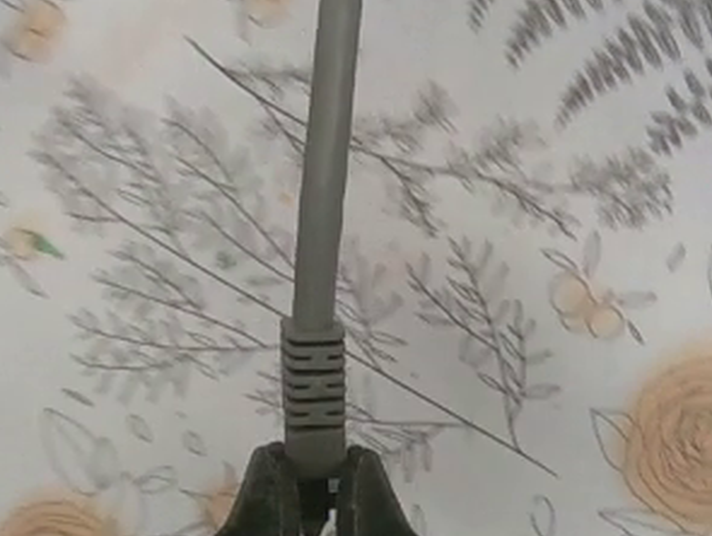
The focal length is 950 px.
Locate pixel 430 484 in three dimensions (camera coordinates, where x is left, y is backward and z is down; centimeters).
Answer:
(-1.9, -23.2, 5.4)

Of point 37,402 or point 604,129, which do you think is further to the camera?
point 37,402

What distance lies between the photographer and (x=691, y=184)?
220 mm

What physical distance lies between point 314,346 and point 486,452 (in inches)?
4.32

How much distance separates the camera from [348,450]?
0.14 metres

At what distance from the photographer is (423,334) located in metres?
0.23

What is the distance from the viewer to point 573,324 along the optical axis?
225 millimetres

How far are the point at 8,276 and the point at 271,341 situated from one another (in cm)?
7.4

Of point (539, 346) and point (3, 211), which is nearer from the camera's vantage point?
point (539, 346)

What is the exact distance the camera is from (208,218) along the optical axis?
240mm

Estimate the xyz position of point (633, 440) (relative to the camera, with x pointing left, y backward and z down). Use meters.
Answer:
(-0.066, -0.223, 0.041)

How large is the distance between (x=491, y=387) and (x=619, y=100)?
2.87 inches

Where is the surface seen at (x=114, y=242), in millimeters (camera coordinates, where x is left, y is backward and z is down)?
(62, -245, -6)

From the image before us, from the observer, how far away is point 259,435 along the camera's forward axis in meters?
0.24

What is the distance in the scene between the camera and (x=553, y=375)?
0.23m

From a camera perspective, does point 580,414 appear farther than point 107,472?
No

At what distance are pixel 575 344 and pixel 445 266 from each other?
0.118ft

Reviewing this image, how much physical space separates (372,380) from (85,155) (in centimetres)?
9.4

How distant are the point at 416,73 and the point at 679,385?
96 millimetres

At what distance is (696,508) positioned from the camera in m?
0.22

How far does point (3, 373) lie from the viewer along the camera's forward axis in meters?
0.25
